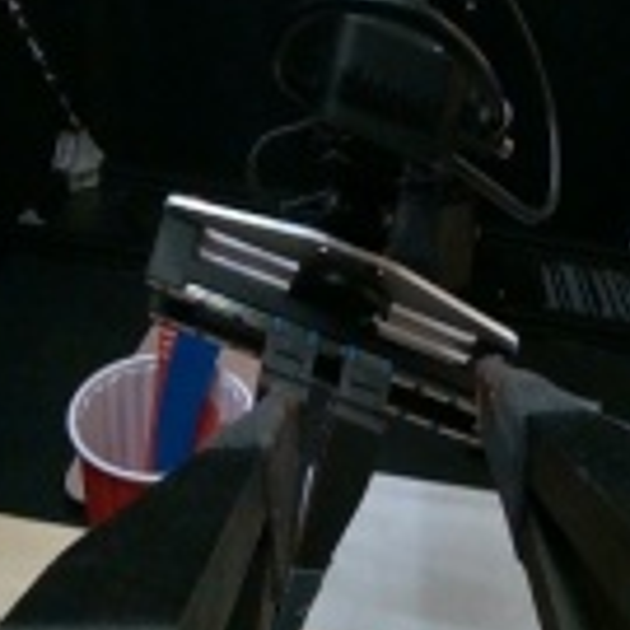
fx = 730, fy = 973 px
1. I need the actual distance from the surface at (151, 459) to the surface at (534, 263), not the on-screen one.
approx. 18.8 inches
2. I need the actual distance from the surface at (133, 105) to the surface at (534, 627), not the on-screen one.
approx. 25.3 inches
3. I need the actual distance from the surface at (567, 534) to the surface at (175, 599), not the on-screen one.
approx. 2.2 inches
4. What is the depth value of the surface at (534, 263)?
approx. 29.3 inches
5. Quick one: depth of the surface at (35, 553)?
approx. 11.7 inches
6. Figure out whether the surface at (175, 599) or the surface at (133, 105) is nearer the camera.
the surface at (175, 599)
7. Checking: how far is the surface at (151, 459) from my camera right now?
approx. 15.8 inches
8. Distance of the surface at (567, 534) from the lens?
approx. 4.0 inches
